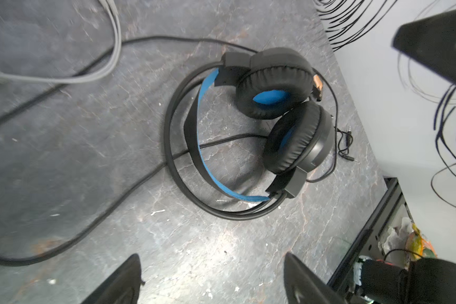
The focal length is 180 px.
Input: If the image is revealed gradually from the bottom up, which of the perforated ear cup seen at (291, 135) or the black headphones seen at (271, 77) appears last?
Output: The black headphones.
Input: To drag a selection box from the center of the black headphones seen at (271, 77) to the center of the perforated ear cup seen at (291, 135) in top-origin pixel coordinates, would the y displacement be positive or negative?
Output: Positive.
